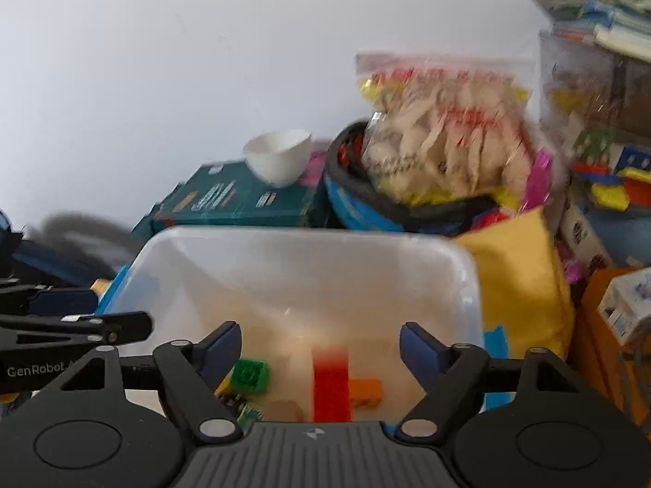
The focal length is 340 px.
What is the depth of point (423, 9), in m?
0.406
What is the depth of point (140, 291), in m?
0.269
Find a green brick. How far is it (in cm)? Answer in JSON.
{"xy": [249, 376], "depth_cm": 31.8}
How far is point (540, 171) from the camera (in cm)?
28.3
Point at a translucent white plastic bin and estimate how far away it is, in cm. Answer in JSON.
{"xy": [307, 247], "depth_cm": 27.1}
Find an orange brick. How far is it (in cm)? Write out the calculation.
Location: (365, 392)
Edge pixels: (349, 393), (384, 393)
Apparent size = 384 - 349 = 35 px
True size: about 3.1 cm
Depth = focal length * true size / apparent size = 340 * 3.1 / 35 = 30.1 cm
